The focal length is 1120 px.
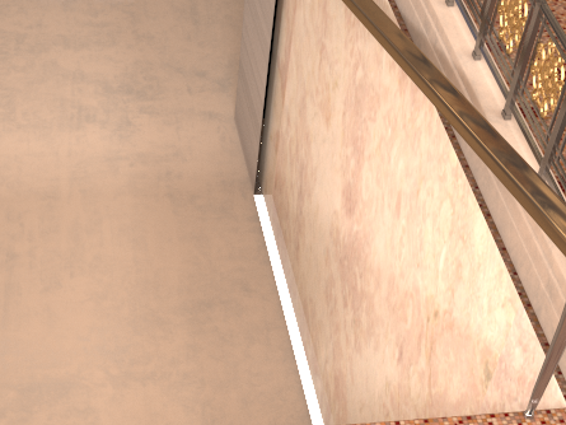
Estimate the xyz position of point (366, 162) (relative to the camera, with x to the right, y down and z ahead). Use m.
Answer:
(0.47, -0.27, 6.56)

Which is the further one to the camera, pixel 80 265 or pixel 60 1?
pixel 60 1

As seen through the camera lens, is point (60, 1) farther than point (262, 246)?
Yes

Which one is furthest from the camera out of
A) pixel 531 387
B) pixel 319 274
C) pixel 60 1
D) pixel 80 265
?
pixel 60 1

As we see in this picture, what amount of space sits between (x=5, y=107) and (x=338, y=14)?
4.15 meters

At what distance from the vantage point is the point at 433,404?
217 inches

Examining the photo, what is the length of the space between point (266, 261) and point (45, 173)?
206 cm

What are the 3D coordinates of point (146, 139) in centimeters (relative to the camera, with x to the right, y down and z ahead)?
(-119, -62, 1001)

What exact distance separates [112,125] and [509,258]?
603cm

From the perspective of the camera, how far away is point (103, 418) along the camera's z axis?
758cm

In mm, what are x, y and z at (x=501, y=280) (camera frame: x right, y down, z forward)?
(896, 281, 4677)

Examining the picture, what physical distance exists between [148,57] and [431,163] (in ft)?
19.5

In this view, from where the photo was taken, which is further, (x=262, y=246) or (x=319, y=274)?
(x=262, y=246)

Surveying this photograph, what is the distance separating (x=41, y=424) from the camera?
747 cm

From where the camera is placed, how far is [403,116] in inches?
232

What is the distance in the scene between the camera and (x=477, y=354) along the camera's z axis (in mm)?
4936

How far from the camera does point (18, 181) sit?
9.41 metres

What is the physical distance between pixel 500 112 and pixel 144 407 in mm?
3715

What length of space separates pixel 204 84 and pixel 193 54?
0.50 metres

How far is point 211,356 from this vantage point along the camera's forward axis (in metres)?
8.12

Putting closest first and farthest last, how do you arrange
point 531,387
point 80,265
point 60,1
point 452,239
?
point 531,387, point 452,239, point 80,265, point 60,1

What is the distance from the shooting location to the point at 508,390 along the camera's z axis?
4.61m

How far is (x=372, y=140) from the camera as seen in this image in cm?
645
